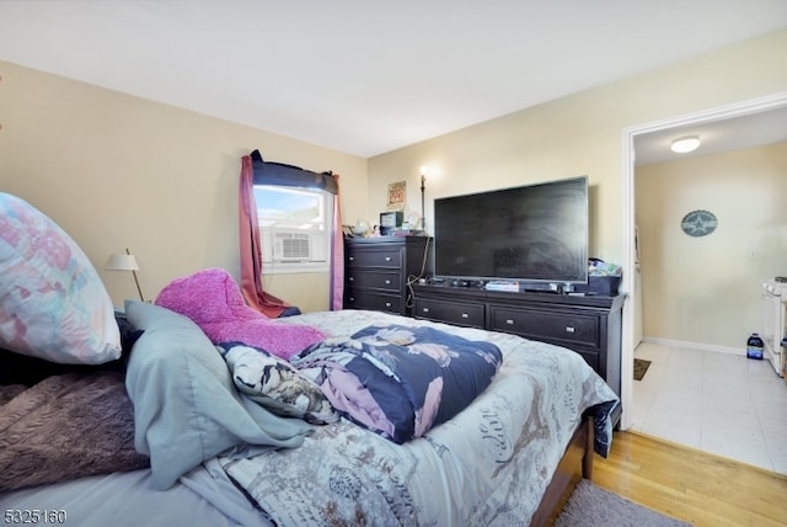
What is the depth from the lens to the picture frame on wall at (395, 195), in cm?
375.0
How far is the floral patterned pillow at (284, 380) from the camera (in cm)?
82.3
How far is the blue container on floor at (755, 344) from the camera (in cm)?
355.3
